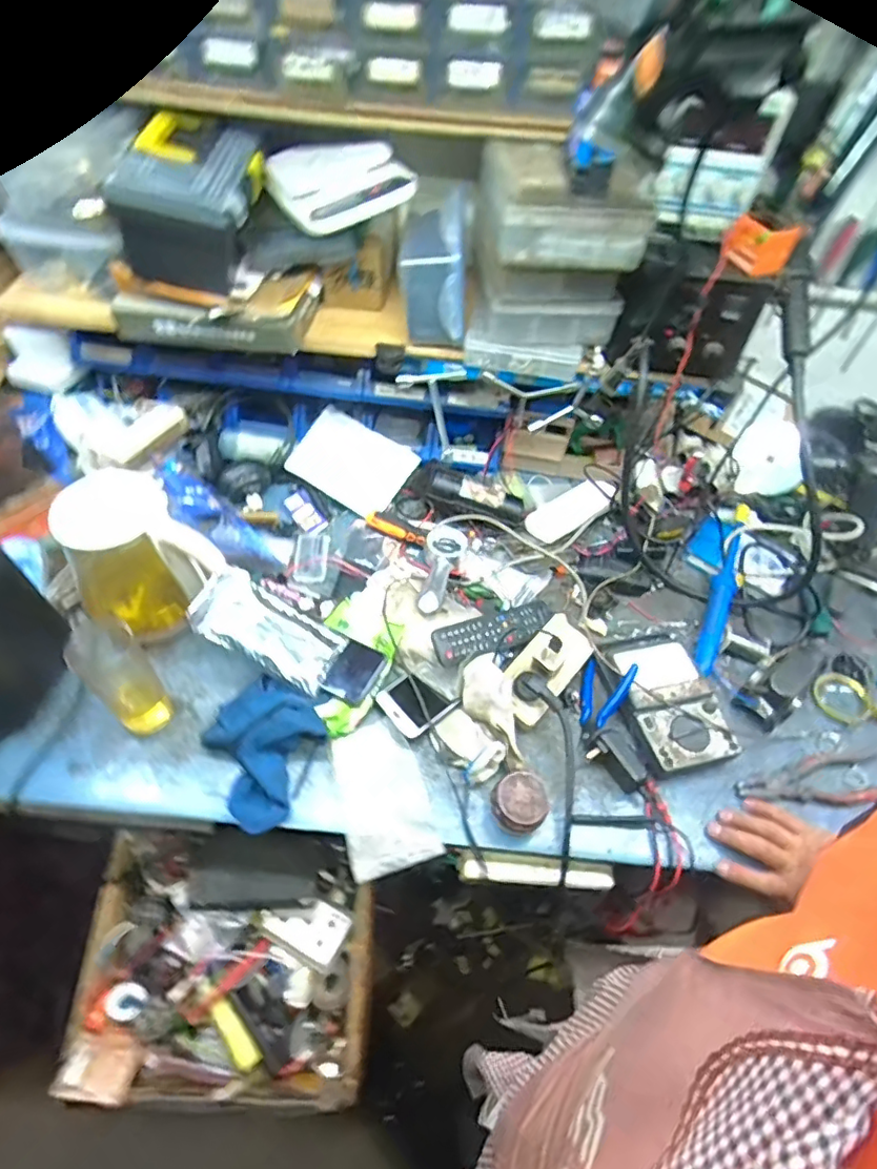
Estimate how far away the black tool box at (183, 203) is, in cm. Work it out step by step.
Opposite edges: (202, 117), (152, 281)
Physical size across the view ~ 20.7 cm
Size in pixels = sqrt((202 - 152)**2 + (281 - 117)**2) = 171 px
Focal length ~ 590 px
Distance from the camera = focal length * physical size / size in pixels = 590 * 20.7 / 171 = 71.4 cm
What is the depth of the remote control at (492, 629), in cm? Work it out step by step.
Opposite edges: (433, 648), (553, 614)
Physical size across the view ~ 16.6 cm
Size in pixels = sqrt((553 - 433)**2 + (648 - 614)**2) = 125 px
Distance from the camera = focal length * physical size / size in pixels = 590 * 16.6 / 125 = 78.4 cm
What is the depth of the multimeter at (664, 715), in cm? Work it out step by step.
Opposite edges: (639, 640), (699, 768)
Physical size across the view ~ 18.2 cm
Size in pixels = sqrt((699 - 639)**2 + (768 - 640)**2) = 141 px
Distance from the camera = focal length * physical size / size in pixels = 590 * 18.2 / 141 = 76.2 cm
